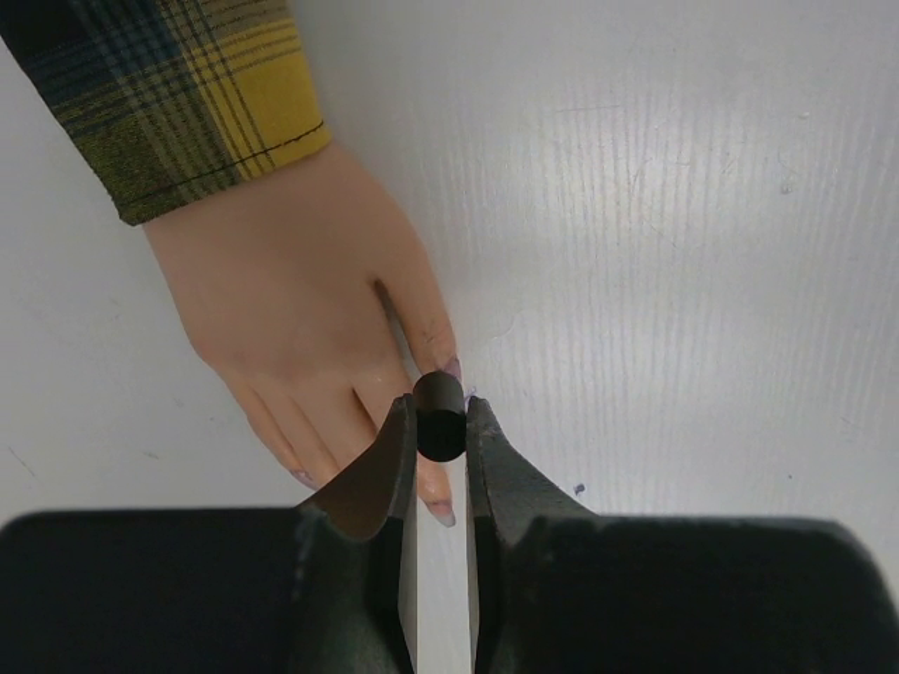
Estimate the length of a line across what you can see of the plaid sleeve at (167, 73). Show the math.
True size ≈ 6.6 cm
Edges: (56, 117), (294, 24)
Size in the image = √((294 - 56)² + (117 - 24)²) = 256 px
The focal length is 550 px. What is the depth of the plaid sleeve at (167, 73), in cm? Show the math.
Depth = focal length · true size / size in the image = 550 · 6.6 / 256 = 14.2 cm
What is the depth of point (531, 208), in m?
0.190
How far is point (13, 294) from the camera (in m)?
0.208
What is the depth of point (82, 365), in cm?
21.8
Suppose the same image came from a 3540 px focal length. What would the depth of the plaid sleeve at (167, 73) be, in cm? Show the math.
Depth = focal length · true size / size in the image = 3540 · 6.6 / 256 = 91.3 cm
